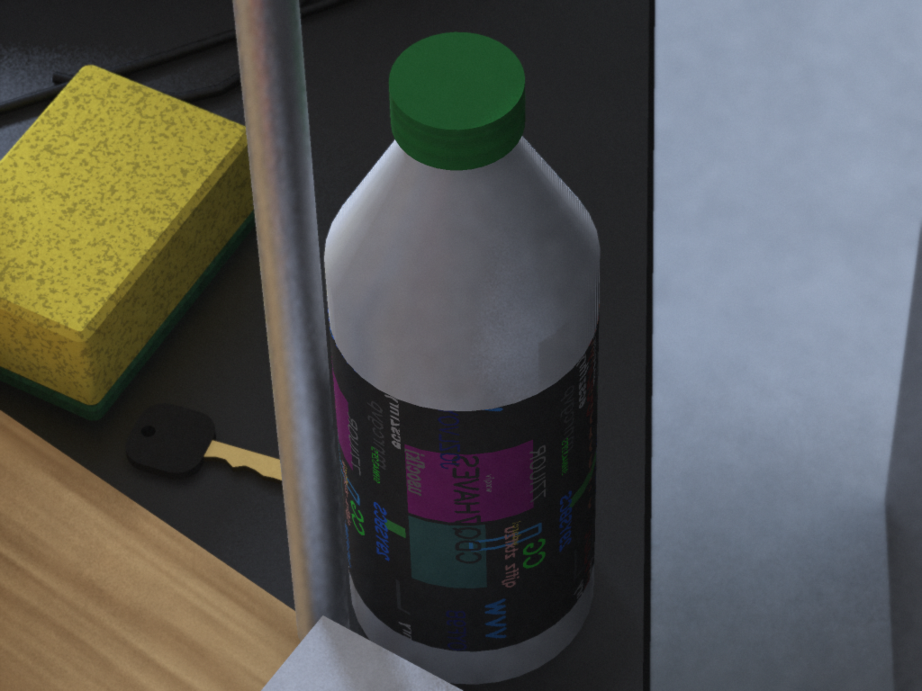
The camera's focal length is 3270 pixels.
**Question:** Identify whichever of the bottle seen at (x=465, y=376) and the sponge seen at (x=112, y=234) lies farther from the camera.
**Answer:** The sponge.

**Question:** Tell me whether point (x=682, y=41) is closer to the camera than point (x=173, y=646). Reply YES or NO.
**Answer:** NO.

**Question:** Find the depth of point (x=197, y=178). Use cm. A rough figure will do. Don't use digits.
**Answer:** Ninety-one centimetres.

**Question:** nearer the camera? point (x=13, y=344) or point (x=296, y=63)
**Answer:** Point (x=296, y=63).

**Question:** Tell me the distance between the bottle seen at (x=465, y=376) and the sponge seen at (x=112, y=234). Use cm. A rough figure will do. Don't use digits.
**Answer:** Eighteen centimetres.

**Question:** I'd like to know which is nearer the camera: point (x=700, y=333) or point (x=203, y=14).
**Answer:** Point (x=203, y=14).

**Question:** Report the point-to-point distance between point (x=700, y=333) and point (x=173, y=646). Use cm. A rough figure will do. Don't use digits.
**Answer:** One hundred fourteen centimetres.

